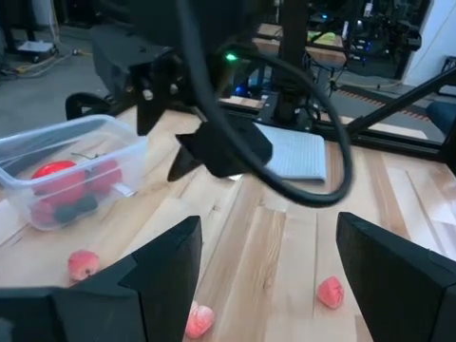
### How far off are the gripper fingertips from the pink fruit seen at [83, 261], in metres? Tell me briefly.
From the end effector fingertips to the pink fruit seen at [83, 261] it is 0.272 m.

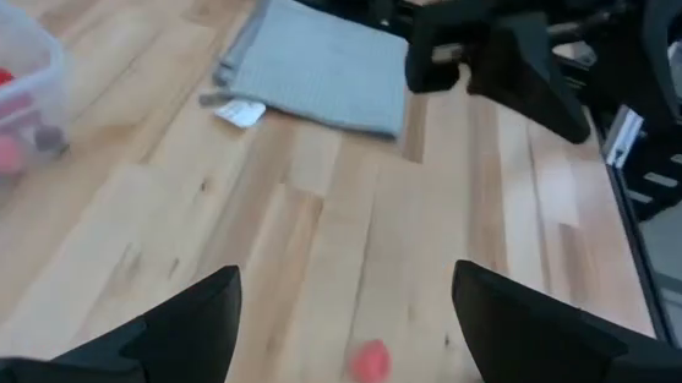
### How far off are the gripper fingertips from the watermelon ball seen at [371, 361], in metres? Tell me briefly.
From the end effector fingertips to the watermelon ball seen at [371, 361] it is 0.181 m.

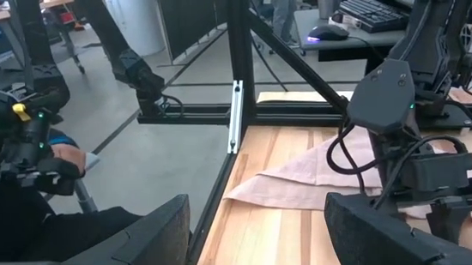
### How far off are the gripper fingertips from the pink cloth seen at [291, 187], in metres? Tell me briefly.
From the end effector fingertips to the pink cloth seen at [291, 187] it is 0.350 m.

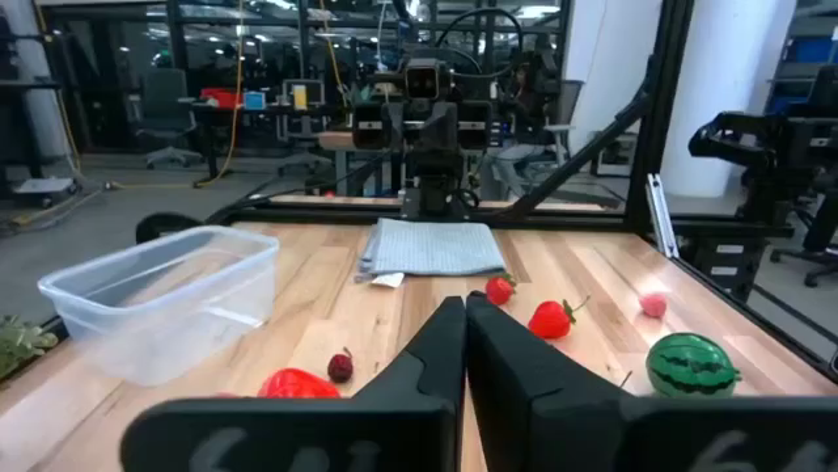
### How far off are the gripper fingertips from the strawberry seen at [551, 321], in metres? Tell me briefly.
From the end effector fingertips to the strawberry seen at [551, 321] it is 0.349 m.

